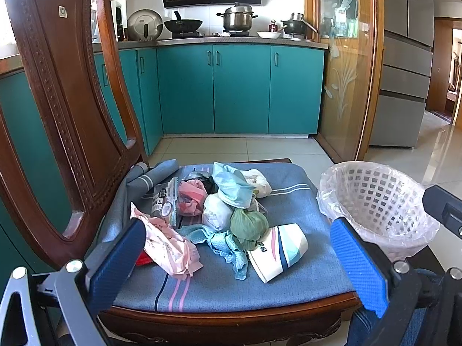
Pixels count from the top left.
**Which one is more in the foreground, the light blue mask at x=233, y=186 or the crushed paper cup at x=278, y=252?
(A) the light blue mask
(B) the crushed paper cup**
(B)

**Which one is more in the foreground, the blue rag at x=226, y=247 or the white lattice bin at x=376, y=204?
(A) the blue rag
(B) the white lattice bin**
(A)

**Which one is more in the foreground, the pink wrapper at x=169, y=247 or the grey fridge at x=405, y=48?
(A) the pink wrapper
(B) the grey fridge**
(A)

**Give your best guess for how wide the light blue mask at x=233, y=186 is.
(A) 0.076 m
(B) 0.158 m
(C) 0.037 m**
(A)

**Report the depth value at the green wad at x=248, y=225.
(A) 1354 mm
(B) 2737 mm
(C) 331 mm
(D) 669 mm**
(C)

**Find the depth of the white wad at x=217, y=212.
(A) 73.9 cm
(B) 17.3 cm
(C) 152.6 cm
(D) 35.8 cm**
(D)

